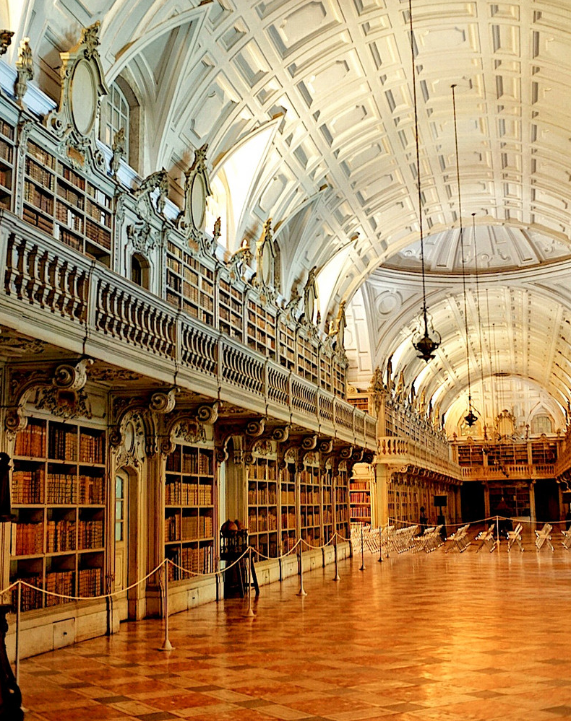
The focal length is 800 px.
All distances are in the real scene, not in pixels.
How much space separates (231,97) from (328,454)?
1095 centimetres

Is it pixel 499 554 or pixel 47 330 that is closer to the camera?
pixel 47 330

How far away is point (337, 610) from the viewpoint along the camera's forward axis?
12.3 meters

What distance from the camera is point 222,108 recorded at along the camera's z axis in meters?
14.9

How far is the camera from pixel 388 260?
29912mm

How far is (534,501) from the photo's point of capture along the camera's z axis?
2148 inches

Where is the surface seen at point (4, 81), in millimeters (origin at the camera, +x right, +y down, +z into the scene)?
(-3186, -3165, 9054)

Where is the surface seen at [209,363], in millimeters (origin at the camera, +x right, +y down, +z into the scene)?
(-1116, 43, 11660)

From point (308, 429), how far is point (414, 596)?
15.8 ft

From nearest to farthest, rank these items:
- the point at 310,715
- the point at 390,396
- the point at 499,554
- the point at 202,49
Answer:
the point at 310,715, the point at 202,49, the point at 499,554, the point at 390,396

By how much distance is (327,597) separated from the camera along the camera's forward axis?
46.1ft

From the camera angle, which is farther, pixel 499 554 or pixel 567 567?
pixel 499 554

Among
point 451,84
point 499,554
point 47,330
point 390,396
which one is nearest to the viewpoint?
point 47,330

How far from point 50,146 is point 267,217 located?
29.3ft

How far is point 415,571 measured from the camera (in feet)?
62.1

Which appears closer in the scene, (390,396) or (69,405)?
(69,405)

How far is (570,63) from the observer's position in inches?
608

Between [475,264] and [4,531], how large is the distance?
25636 millimetres

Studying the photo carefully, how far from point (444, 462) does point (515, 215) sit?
80.0 feet

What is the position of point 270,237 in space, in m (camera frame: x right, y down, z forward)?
(-0.34, -2.83, 18.27)

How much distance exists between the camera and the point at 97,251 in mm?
11086

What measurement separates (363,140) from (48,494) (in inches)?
488

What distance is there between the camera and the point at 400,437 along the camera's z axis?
33.6 m
